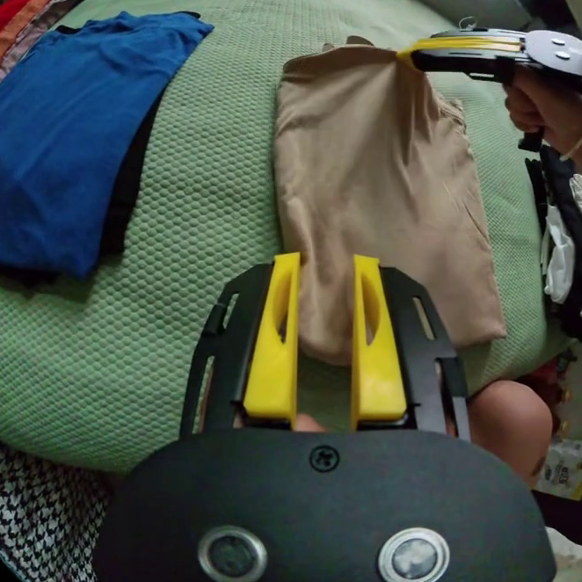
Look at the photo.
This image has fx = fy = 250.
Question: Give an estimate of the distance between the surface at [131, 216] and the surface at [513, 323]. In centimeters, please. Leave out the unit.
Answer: 56.4

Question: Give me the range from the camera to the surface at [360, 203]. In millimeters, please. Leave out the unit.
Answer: 242

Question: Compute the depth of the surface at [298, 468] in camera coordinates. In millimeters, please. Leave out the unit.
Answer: 49

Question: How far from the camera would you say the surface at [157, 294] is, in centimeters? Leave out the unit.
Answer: 20.6

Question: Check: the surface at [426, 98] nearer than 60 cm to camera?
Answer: Yes

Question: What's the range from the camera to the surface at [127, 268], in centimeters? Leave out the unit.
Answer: 19.8

